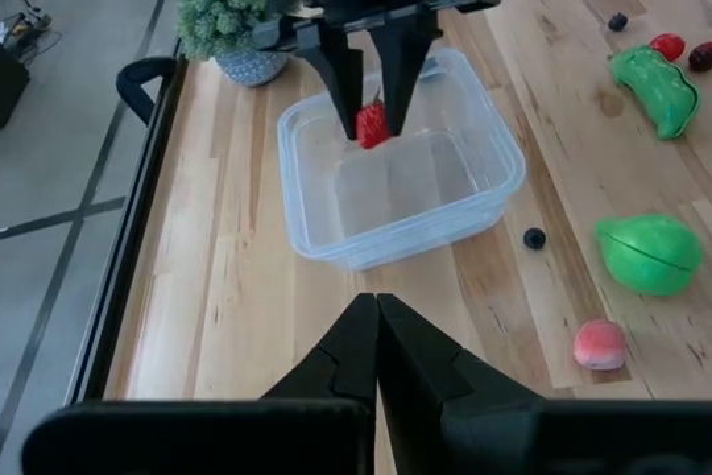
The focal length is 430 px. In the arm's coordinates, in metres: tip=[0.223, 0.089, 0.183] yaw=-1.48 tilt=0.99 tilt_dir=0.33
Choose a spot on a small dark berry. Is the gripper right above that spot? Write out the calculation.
Small dark berry: pixel (534, 238)
Going straight down, the gripper lands at: (469, 440)
Gap right in the picture ≈ 0.068 m
Gap up in the picture ≈ 0.131 m
Picture right, in the arm's axes = (cos(yaw), sin(yaw)) = (cos(-1.48), sin(-1.48)) = (0.091, -0.996)
Picture up, in the arm's axes = (-sin(yaw), cos(yaw)) = (0.996, 0.091)
Move = gap right × picture right + gap up × picture up = 0.068 × (0.091, -0.996) + 0.131 × (0.996, 0.091) = (0.137, -0.056) m
New position = tip + move = (0.223, 0.089) + (0.137, -0.056) = (0.360, 0.033) m
Length of the move = √(0.137² + (-0.056)²) = 0.148 m
Lined up (within 0.02 m)? 0.148 ≥ 0.02, so no
